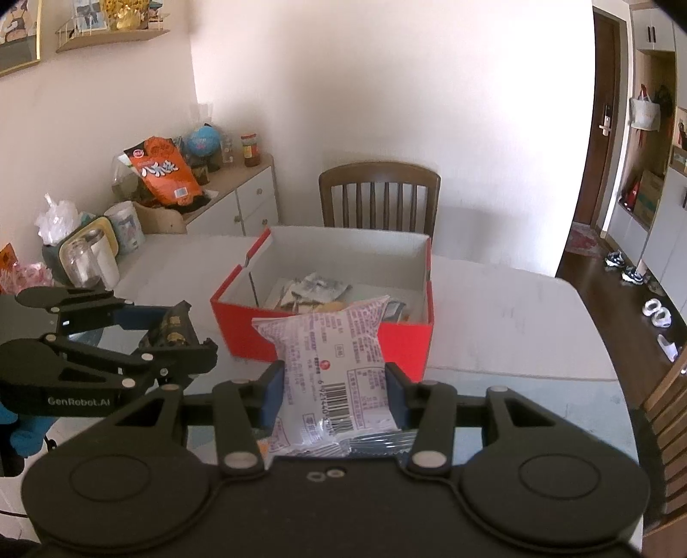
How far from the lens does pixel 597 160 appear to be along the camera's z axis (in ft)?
6.45

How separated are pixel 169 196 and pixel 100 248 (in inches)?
12.22

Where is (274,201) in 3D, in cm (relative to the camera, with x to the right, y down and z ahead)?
(-27.3, -38.7, 132.4)

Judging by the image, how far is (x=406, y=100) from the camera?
97.8 centimetres

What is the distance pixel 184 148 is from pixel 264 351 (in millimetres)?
1100

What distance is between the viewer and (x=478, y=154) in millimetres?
1025

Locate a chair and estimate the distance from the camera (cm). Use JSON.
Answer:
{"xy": [380, 198], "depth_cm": 120.2}

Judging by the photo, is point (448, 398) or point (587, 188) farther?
point (587, 188)

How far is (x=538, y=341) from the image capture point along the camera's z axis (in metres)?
0.43

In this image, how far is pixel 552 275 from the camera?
47.97 inches

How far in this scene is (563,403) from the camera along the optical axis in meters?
0.34

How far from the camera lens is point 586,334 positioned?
16.89 inches

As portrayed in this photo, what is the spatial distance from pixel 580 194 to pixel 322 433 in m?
3.22

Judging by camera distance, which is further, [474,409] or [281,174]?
[281,174]

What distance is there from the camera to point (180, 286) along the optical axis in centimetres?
60.3

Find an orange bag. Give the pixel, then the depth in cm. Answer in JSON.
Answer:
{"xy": [160, 171], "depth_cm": 73.7}

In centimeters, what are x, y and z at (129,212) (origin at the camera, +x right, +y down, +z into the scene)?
(-56.4, -21.4, 71.5)

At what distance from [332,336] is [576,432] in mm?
106

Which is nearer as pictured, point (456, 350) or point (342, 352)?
point (342, 352)

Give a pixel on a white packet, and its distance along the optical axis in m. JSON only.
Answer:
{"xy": [330, 360], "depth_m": 0.135}
